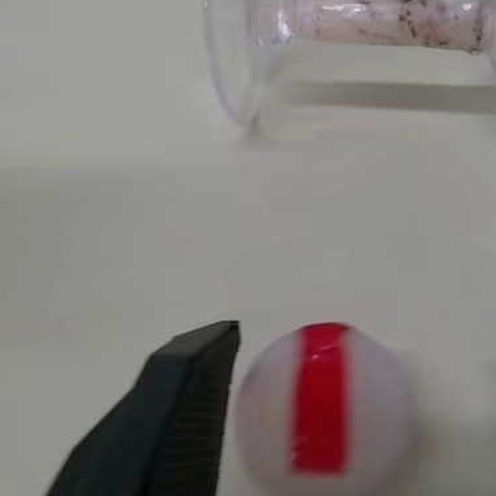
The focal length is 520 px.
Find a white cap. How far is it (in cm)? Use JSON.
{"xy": [325, 413], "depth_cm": 9.2}
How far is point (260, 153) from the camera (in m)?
0.171
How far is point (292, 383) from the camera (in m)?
0.097
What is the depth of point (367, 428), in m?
0.092
